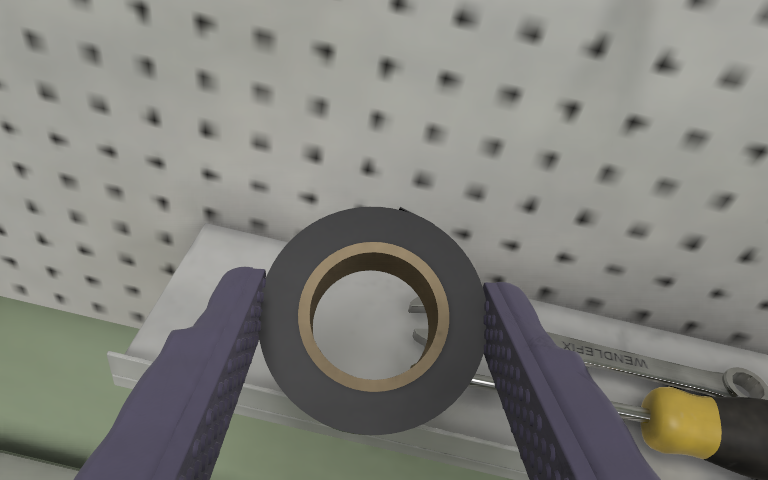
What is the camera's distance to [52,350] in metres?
0.46

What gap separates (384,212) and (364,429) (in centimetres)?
5.9

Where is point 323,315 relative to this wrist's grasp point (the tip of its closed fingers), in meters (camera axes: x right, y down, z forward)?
(-0.025, 0.018, 0.109)

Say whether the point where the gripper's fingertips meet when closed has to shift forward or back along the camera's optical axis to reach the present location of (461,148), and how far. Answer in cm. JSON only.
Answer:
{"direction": "forward", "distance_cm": 8.8}

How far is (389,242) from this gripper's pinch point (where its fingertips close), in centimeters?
1.8

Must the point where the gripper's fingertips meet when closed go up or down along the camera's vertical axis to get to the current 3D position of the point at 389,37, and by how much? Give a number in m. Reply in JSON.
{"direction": "up", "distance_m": 0.096}

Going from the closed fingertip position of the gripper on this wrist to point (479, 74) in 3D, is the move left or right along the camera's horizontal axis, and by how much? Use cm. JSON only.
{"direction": "right", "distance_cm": 4.1}

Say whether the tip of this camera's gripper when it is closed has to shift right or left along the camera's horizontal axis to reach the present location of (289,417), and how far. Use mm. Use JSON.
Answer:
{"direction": "left", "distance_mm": 35}

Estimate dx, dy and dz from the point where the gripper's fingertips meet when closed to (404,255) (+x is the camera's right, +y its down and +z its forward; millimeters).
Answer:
(9, -13, -3)

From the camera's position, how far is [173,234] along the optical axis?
319mm

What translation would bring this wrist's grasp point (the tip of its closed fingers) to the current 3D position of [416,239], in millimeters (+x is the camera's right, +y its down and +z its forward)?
(12, -18, -1)

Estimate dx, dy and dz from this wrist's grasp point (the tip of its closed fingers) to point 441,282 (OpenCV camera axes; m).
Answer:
(0.019, -0.006, -0.005)

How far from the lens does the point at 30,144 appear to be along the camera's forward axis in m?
0.29

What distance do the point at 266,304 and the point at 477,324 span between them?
0.06 metres

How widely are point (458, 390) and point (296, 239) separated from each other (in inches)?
2.35

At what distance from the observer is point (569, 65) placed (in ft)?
0.74

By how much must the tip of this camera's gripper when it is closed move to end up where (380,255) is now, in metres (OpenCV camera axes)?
(0.002, -0.013, -0.001)

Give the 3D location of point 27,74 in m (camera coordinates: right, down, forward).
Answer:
(-0.161, -0.075, 0.266)

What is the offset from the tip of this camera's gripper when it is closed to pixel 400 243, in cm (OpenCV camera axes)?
(0.8, -1.7, -0.2)

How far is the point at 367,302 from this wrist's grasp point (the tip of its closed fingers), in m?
0.12
